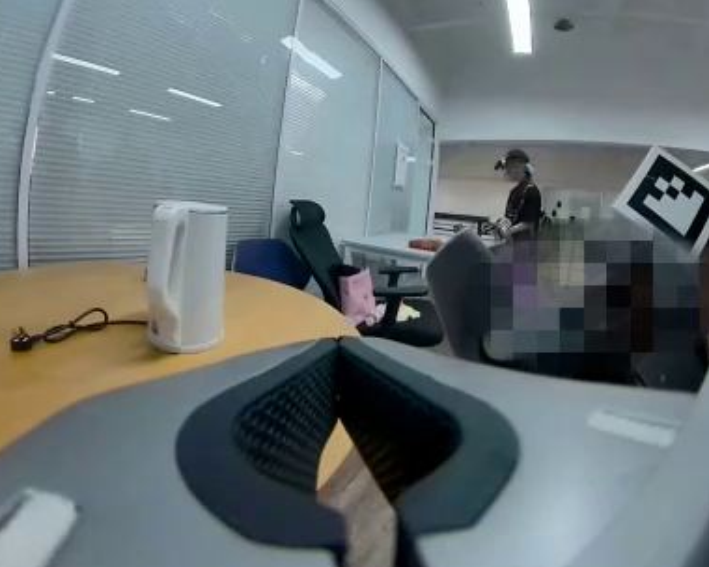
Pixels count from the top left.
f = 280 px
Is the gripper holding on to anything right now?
No, the gripper isn't holding anything.
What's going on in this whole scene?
The view looks past a gripper with dark, textured fingers toward a rounded wooden table, where a white kettle sits beside a black plug and cord. Behind it are office chairs, one with a pink bag on it, and glass partitions with blinds. Farther back, a person in dark clothes and a cap stands by a white table, and part of the right side is pixelated.
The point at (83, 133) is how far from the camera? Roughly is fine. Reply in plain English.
The point at (83, 133) sits 59 cm from the camera.
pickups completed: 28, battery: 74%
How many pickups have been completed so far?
28 pickups
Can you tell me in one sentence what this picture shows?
A gripper is held over a wooden table in an office-like room, with a white electric kettle on the table and a person standing in the background.
